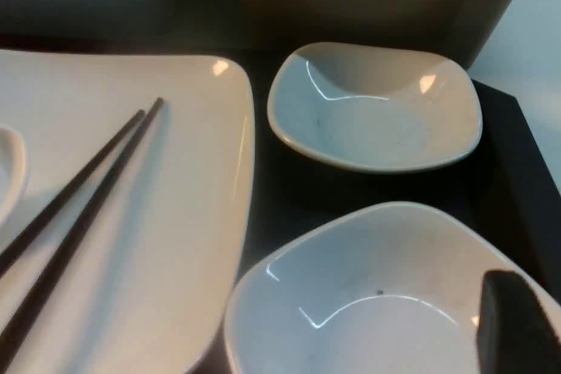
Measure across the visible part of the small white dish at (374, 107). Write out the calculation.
True span ≈ 12.5 cm
Edge pixels: (268, 98), (481, 121)
Span in the image = √((481 - 268)² + (121 - 98)²) = 214 px
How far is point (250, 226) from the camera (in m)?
0.279
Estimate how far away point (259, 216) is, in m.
0.286
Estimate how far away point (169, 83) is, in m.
0.350
